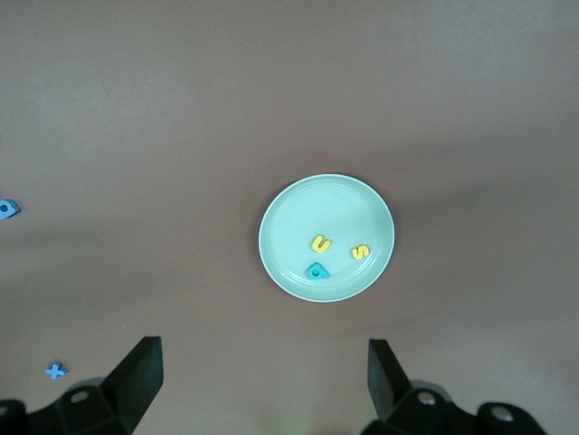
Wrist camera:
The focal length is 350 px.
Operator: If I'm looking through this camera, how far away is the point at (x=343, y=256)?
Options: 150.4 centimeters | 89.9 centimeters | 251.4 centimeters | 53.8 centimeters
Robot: 53.8 centimeters
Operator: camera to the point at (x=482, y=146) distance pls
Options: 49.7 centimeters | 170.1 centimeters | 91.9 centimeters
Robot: 49.7 centimeters
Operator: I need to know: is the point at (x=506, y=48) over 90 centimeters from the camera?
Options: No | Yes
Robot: No
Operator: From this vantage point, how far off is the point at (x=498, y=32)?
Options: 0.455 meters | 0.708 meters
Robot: 0.455 meters
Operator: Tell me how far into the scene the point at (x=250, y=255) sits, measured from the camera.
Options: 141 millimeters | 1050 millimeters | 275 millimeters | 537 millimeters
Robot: 537 millimeters
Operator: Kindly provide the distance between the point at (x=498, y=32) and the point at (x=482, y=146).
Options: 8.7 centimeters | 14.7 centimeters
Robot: 14.7 centimeters
